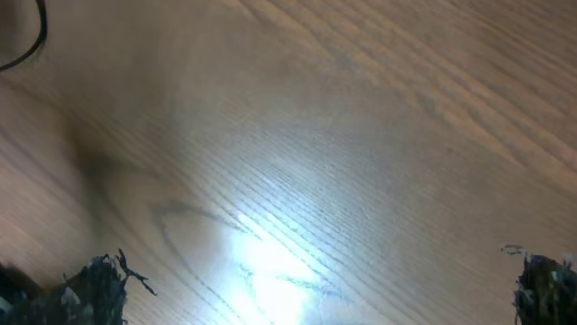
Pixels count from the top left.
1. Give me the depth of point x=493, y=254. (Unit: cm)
roughly 33.2 cm
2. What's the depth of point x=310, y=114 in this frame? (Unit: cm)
roughly 36.4 cm
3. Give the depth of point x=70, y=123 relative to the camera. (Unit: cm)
roughly 43.6 cm
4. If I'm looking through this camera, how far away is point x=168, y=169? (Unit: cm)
roughly 40.9 cm
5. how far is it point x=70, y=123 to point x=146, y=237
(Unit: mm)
roughly 148 mm
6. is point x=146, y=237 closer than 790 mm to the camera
yes
